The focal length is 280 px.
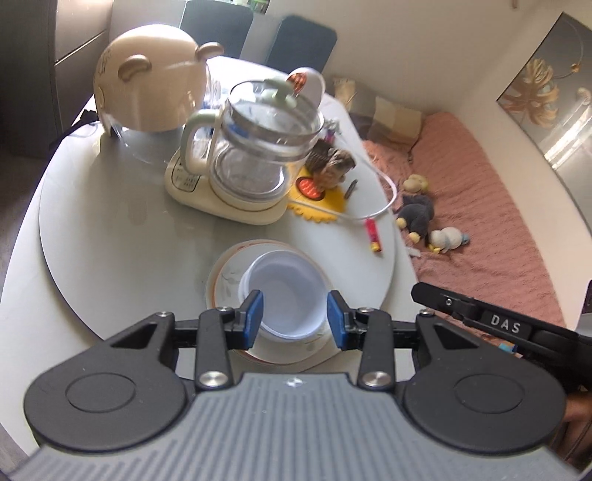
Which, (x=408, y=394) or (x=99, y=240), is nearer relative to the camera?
(x=408, y=394)

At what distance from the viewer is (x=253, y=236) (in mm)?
497

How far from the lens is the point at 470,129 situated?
5.362ft

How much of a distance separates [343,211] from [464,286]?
108.2cm

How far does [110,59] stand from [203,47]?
0.178 metres

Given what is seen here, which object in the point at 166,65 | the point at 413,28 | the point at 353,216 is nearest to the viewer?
the point at 166,65

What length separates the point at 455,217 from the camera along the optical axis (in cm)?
145.0

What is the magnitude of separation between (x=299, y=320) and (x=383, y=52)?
5.749 ft

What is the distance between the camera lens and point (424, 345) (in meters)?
0.077

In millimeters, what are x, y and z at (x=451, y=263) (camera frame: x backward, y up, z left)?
(-1342, -158, -849)

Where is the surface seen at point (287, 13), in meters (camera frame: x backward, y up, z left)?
(-1.214, 1.260, 0.044)

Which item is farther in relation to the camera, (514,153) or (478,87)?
(478,87)

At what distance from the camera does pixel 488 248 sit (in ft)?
4.128

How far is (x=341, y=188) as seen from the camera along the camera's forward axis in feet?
2.200

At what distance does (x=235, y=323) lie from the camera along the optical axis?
0.337 ft

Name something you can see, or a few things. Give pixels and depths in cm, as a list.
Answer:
- red lighter (374, 241): 60.8 cm
- cream bear-shaped appliance (147, 96): 38.4 cm
- grey round table (110, 241): 37.9 cm
- pink bed (481, 207): 135.6 cm
- dog figurine (329, 173): 59.3 cm

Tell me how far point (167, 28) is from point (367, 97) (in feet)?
4.869

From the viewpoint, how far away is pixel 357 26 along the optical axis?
1292 mm
